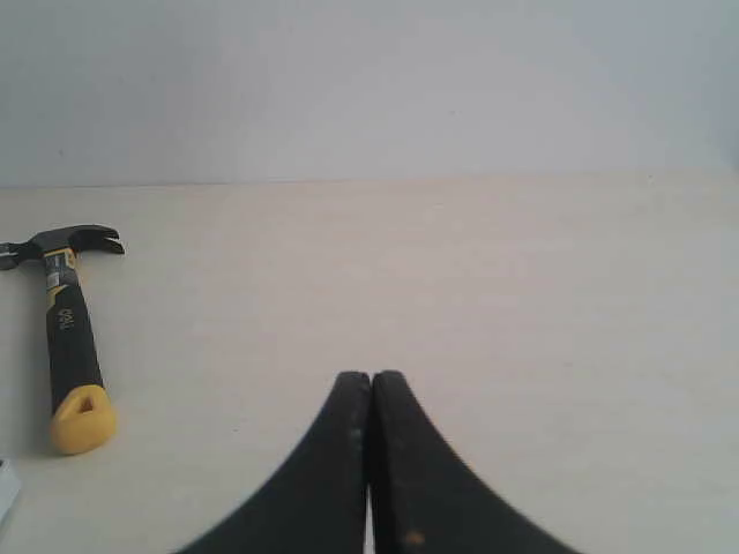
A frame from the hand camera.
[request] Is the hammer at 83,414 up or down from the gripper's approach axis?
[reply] down
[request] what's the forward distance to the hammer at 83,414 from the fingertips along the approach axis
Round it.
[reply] 19 centimeters
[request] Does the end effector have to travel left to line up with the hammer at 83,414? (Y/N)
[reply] Y
